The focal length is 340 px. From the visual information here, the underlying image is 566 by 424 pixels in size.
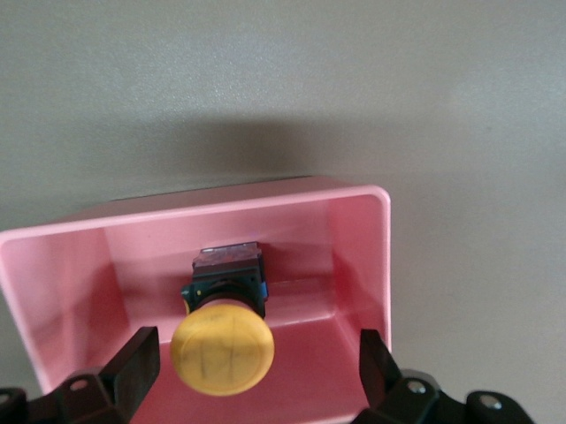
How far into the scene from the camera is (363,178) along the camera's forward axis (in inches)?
7.87

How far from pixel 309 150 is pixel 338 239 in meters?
0.05

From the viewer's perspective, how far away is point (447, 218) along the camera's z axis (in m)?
0.21

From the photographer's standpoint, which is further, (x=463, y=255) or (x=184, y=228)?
(x=463, y=255)

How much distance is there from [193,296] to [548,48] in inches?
9.29

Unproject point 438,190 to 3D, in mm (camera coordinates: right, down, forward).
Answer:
(93, -14, 207)

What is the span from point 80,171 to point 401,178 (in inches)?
7.05

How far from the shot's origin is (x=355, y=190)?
129 millimetres

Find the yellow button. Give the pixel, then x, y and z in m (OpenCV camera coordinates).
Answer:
(222,352), at (-0.023, 0.051, 0.124)

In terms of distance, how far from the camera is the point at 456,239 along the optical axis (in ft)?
0.71

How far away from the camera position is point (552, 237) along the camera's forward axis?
0.23 meters

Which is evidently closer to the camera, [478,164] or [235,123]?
[235,123]

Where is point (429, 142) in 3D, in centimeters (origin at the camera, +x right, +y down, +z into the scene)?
(8.4, -4.1, 19.9)

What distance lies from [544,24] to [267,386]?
251 mm

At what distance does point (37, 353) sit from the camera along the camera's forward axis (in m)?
0.13

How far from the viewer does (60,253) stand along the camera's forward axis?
0.483 ft

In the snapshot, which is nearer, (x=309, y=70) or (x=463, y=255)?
(x=309, y=70)

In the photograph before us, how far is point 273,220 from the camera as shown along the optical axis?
0.649 ft
